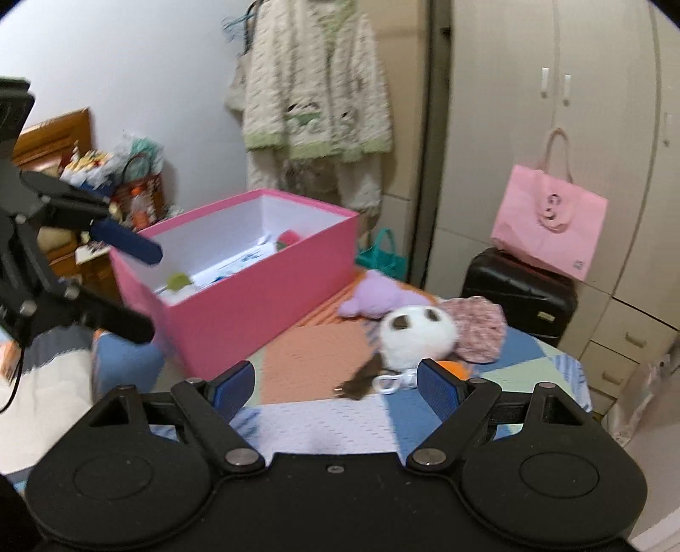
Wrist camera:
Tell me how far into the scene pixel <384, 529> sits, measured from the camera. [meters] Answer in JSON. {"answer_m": 0.038}
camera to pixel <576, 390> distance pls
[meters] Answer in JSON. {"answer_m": 0.296}
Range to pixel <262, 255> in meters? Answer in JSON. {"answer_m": 0.533}
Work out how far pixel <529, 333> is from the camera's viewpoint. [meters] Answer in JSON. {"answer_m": 0.766}
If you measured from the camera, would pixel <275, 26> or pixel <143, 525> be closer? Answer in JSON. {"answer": "pixel <143, 525>"}
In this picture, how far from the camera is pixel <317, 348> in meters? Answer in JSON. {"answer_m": 0.359}
